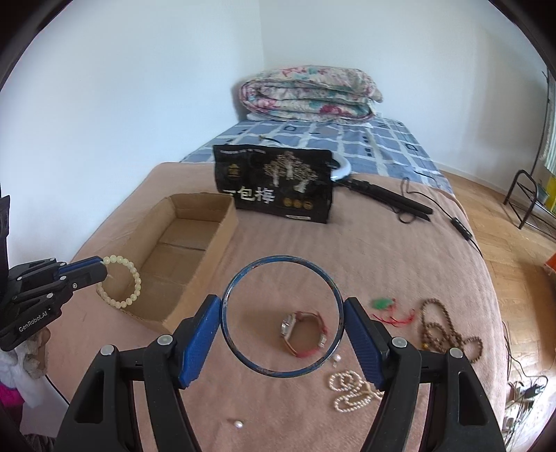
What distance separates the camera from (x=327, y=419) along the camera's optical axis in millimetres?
178

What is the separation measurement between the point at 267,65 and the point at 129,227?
1481 millimetres

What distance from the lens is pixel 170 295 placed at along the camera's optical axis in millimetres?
300

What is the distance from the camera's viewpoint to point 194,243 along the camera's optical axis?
1.257 feet

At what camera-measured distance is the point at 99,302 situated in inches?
11.56

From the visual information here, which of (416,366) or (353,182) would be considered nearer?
(416,366)

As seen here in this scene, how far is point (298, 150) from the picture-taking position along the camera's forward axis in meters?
0.33

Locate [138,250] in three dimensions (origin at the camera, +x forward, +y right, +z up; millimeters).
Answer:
(340, -265, -16)

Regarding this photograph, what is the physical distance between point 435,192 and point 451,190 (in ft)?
0.39

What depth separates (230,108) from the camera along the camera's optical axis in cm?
99.1

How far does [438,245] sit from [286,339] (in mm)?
349

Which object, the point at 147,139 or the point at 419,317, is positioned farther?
the point at 147,139

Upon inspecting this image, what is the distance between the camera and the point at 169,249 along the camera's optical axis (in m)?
0.38

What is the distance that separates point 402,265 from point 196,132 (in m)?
0.91

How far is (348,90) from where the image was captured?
0.82 meters

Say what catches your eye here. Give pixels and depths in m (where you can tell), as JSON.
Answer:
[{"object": "red-strapped watch", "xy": [302, 330], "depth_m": 0.263}, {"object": "black printed bag", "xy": [275, 184], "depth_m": 0.393}, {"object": "thin blue ring", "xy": [282, 257]}, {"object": "pearl string", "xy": [351, 389]}, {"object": "loose pearl", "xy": [238, 424]}, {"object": "pink blanket", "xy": [313, 250], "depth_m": 0.361}]

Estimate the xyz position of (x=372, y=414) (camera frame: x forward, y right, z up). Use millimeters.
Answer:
(173, 110, -205)
